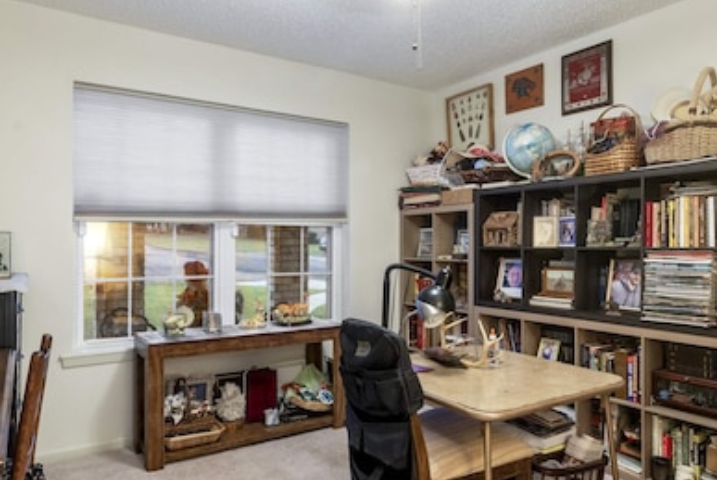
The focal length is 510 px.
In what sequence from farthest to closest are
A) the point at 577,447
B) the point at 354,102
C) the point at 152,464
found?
the point at 354,102 > the point at 152,464 > the point at 577,447

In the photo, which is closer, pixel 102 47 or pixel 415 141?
pixel 102 47

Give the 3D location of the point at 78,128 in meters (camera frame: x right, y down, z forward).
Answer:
(-1.63, -0.65, 2.90)

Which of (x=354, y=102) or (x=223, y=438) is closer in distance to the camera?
(x=223, y=438)

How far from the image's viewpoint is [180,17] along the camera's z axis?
290 centimetres

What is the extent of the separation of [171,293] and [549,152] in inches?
101

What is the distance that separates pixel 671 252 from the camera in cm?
256

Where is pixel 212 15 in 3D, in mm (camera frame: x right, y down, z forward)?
(-844, -1284, 2885)

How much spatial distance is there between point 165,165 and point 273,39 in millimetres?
1056

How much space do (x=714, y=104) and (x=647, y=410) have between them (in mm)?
1513

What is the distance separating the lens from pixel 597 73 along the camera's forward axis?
3228 millimetres

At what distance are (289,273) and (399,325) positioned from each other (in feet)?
3.48

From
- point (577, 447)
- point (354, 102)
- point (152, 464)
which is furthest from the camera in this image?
point (354, 102)

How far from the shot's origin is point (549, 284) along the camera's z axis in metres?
3.26

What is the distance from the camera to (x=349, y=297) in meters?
3.93

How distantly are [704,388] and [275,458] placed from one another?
2.24 meters

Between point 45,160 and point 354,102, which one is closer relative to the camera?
point 45,160

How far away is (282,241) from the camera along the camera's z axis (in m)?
3.74

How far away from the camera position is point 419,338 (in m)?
3.98

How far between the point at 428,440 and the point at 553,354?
150 cm

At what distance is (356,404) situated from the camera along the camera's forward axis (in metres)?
1.79

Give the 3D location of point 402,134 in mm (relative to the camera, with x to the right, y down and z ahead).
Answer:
(361, -876, 4245)

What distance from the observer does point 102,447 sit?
9.64 ft
